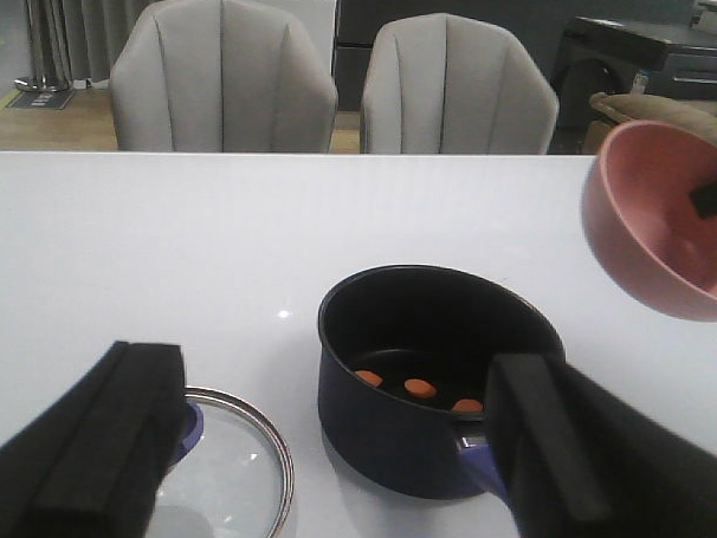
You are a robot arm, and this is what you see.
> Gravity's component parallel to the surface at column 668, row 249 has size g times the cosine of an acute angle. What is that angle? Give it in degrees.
about 58°
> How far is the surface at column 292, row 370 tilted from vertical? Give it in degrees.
about 90°
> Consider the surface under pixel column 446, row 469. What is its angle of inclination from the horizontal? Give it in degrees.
about 82°
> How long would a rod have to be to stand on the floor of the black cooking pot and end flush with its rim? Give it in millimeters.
about 89 mm
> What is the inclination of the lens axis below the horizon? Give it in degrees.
about 31°
